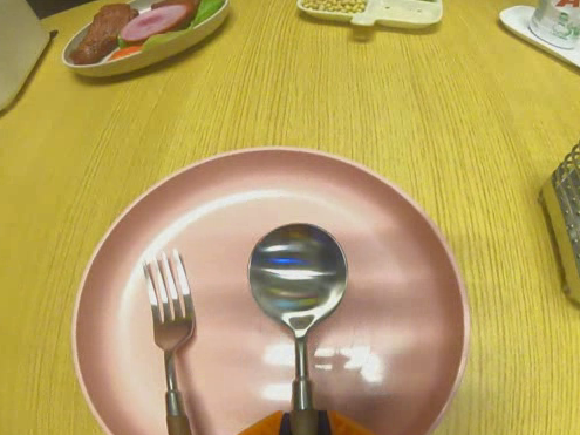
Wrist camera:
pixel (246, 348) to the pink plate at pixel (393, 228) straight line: 4.1 inches
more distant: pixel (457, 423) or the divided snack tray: The divided snack tray
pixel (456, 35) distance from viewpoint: 13.3 inches
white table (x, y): Not visible
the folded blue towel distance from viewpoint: No folded blue towel in view
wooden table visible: True
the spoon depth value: 6.5 inches
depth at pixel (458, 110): 10.5 inches
